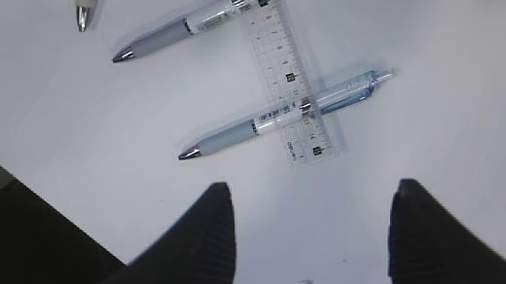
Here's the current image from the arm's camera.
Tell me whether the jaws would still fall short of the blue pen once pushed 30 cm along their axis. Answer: no
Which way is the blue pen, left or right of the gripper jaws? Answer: right
